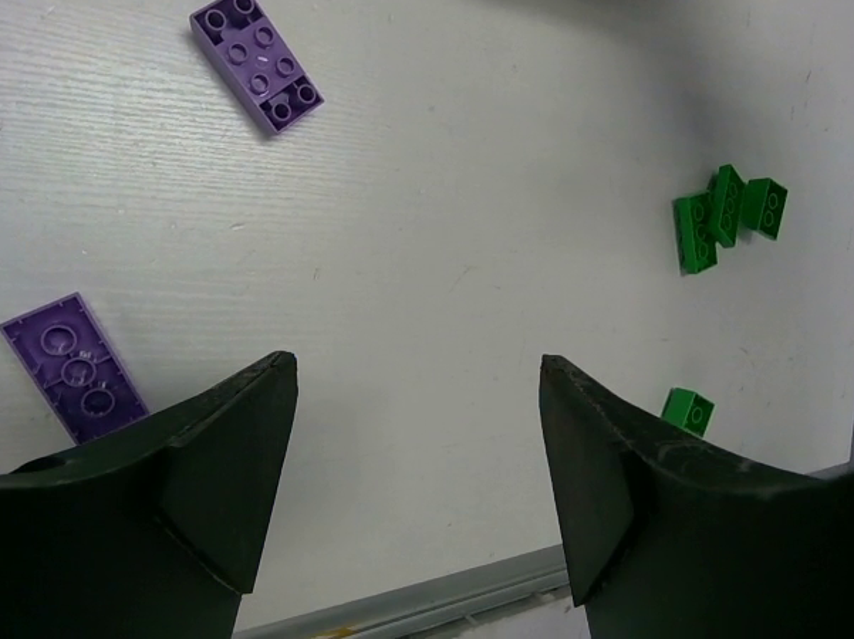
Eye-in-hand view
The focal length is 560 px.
Determine whether the small dark green lego at (688,411) is within 220 mm of the end-effector fingertips. (yes/no)
No.
How far is the purple lego at (56,340) in front of your fingers, counting only the direction they point?
56 mm.
My fingers vs the purple lego at (56,340): how far apart, left to right?
159 mm to the left.
